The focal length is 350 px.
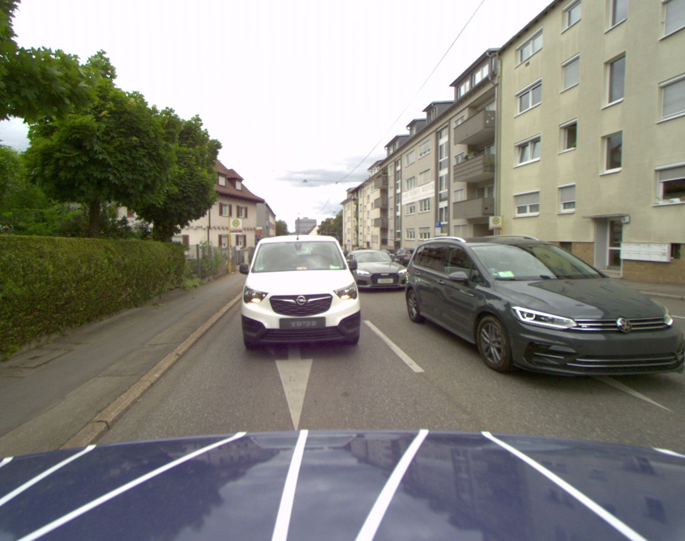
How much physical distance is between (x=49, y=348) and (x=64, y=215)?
30.8ft

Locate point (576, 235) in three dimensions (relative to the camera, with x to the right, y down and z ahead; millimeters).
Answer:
(10563, -1671, 17450)

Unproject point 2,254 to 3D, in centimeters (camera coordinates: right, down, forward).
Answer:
(-442, -21, 415)

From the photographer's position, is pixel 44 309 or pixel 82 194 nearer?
pixel 44 309

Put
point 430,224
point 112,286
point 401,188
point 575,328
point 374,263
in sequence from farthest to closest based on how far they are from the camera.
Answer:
1. point 401,188
2. point 430,224
3. point 374,263
4. point 112,286
5. point 575,328

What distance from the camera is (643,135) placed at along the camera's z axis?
558 inches

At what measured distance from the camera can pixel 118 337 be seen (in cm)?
608

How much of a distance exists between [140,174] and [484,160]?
21.4m

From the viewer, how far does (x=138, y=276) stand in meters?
7.76

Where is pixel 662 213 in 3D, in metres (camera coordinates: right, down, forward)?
(11.15, -2.04, 13.72)

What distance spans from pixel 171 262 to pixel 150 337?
444cm

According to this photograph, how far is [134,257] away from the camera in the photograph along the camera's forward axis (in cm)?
761

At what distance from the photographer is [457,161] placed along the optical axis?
28971 millimetres

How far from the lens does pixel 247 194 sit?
115ft

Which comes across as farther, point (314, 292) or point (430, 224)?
point (430, 224)

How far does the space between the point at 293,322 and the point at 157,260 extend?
6154mm

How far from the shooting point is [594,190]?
645 inches

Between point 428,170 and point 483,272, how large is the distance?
31.2 metres

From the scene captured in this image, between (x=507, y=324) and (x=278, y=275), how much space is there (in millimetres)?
4285

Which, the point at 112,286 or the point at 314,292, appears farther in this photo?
the point at 112,286

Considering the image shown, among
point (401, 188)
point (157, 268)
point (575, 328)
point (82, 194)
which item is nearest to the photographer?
point (575, 328)

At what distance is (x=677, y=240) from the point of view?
13263 millimetres

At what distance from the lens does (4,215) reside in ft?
28.5
